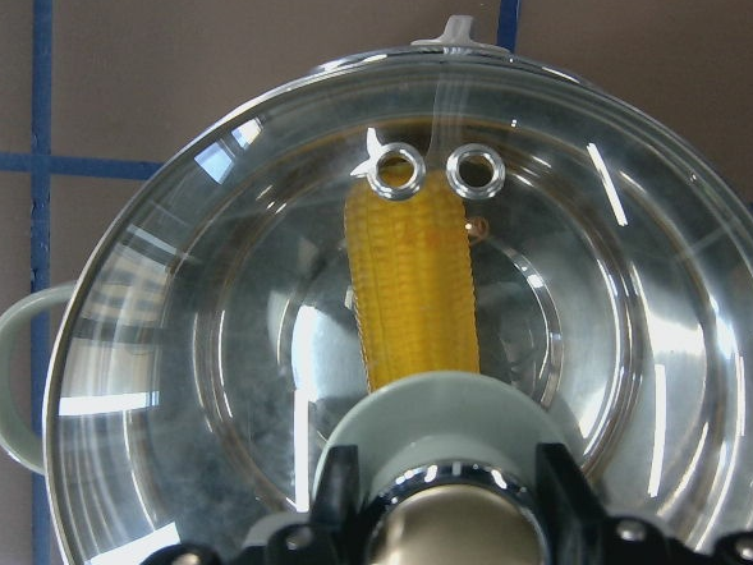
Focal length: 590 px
**Check whether the lid sits less than 30 centimetres away from the jaw tips. True or false?**
true

